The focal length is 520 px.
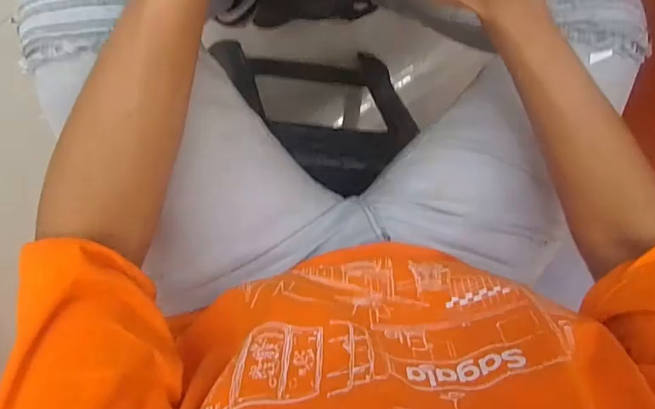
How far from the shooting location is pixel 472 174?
1.678 feet

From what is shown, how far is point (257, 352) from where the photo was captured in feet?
0.969

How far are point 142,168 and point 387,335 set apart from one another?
0.195 metres

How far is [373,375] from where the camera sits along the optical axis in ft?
0.943

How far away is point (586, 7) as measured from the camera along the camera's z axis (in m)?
0.450

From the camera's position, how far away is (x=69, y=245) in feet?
0.900

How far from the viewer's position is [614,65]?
17.76 inches

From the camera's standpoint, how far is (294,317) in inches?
14.45

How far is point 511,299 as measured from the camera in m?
0.357

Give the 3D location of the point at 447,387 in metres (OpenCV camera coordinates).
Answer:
(0.073, 0.111, 0.294)

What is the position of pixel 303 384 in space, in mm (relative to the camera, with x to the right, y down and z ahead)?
(-11, 104, 287)

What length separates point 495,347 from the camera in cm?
31.4

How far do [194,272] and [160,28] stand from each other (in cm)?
21.4

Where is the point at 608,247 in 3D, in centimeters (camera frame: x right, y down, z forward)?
(22.3, 4.1, 37.0)
